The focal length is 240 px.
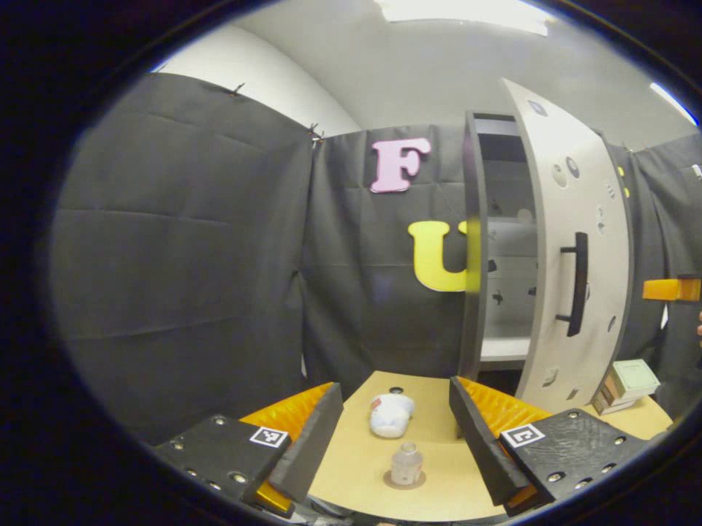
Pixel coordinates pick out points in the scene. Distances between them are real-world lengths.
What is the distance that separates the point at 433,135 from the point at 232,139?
0.979 metres

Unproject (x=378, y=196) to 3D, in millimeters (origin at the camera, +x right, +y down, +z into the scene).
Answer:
(118, -345, 1027)

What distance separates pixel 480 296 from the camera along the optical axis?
40.9cm

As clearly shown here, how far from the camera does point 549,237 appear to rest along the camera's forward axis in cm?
18.8

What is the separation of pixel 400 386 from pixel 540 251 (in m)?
0.856

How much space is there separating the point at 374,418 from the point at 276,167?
1.213 meters

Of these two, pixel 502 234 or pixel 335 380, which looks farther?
pixel 335 380

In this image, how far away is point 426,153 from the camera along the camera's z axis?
977mm

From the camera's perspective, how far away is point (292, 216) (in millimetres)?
1079

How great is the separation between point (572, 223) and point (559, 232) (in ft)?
0.093

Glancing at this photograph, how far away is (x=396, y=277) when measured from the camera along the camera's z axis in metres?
0.947

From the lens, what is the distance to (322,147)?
3.853 feet

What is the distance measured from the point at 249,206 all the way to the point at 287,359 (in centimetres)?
77.4

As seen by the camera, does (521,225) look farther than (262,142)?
No

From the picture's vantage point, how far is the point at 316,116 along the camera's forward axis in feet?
6.138

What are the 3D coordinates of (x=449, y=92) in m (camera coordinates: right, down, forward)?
(0.986, -2.265, 1.816)

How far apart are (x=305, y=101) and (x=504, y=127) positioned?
212.1cm

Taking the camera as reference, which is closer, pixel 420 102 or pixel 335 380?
pixel 335 380

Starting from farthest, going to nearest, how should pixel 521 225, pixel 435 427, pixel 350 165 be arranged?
pixel 350 165
pixel 521 225
pixel 435 427

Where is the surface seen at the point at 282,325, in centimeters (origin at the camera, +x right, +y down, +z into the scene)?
(-31.3, 31.0, 97.9)

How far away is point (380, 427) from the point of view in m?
0.495

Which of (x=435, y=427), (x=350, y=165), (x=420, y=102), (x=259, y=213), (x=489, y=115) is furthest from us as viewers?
(x=420, y=102)

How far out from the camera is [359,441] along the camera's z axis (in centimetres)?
49.3
